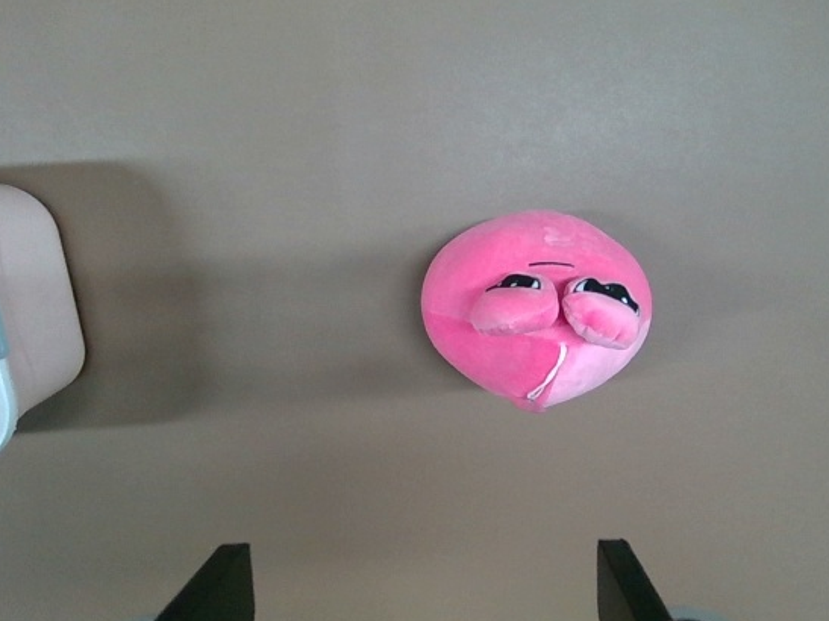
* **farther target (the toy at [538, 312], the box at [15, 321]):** box
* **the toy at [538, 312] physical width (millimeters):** 161
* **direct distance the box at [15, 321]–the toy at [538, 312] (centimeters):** 40.0
